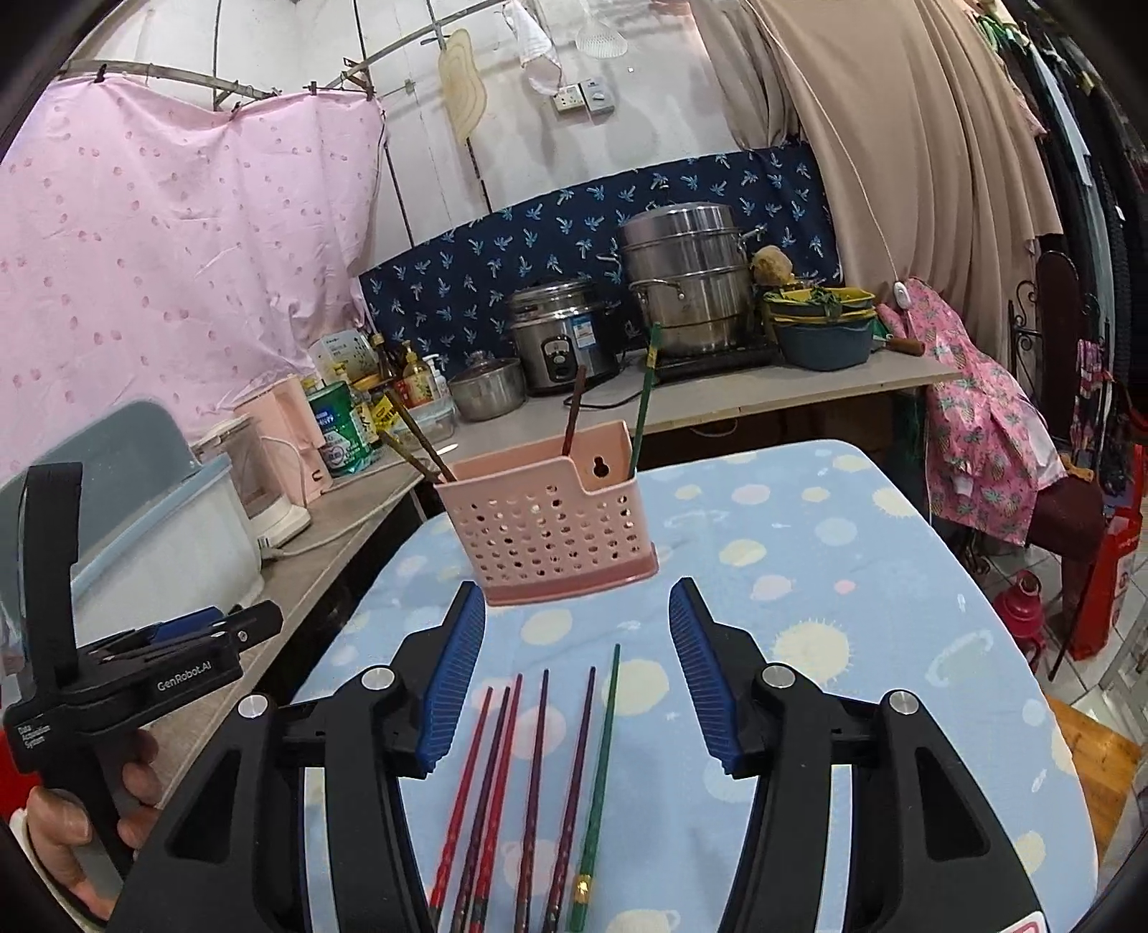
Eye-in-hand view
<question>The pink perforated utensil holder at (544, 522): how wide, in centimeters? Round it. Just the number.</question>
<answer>18</answer>
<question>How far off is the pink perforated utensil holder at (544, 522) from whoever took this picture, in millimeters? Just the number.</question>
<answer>408</answer>
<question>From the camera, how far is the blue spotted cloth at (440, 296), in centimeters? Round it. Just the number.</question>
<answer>123</answer>
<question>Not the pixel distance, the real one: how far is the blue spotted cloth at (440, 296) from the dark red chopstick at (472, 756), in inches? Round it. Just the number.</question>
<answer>50</answer>
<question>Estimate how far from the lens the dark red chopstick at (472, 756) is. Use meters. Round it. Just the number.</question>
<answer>0.28</answer>
